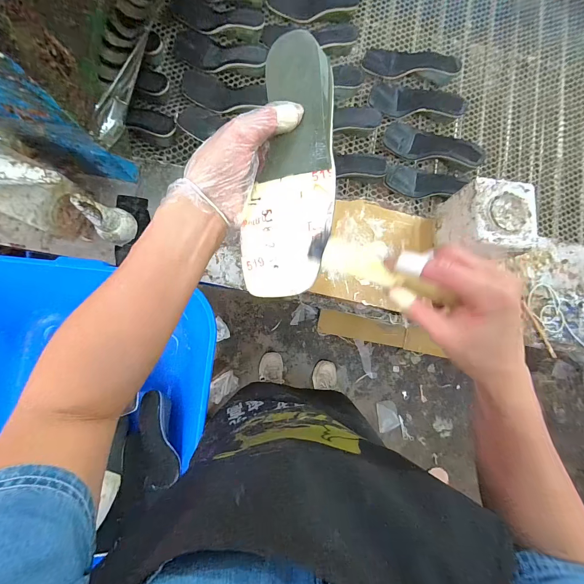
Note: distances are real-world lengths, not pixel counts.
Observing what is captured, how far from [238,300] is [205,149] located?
1.112 metres

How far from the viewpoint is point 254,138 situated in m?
0.225

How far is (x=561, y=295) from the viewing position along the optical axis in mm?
644

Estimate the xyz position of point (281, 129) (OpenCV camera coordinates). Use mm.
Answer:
(-8, -128, 232)

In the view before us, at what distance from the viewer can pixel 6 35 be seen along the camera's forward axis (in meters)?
0.312

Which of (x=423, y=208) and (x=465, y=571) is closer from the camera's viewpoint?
(x=465, y=571)

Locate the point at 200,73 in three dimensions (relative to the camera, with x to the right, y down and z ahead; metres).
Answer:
(-0.216, -0.514, 0.691)

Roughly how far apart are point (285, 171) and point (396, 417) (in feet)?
4.329

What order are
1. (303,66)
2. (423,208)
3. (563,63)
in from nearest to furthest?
(303,66), (423,208), (563,63)

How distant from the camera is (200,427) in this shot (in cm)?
50.5

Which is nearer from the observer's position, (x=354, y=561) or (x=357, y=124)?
(x=354, y=561)

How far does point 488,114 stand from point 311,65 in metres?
0.721

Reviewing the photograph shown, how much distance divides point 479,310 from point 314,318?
1133 millimetres

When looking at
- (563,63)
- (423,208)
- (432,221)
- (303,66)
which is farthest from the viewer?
(563,63)

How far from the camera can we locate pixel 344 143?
0.684m

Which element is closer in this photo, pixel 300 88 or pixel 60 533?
pixel 60 533

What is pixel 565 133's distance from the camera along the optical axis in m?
0.723

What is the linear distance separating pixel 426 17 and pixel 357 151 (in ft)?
1.336

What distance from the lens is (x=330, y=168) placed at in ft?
0.742

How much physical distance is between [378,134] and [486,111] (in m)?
0.289

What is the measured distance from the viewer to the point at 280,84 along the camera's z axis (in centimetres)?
24.2

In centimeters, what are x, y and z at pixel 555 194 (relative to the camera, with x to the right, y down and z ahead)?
(62.0, -23.0, 69.4)

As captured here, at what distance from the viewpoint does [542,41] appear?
0.755m
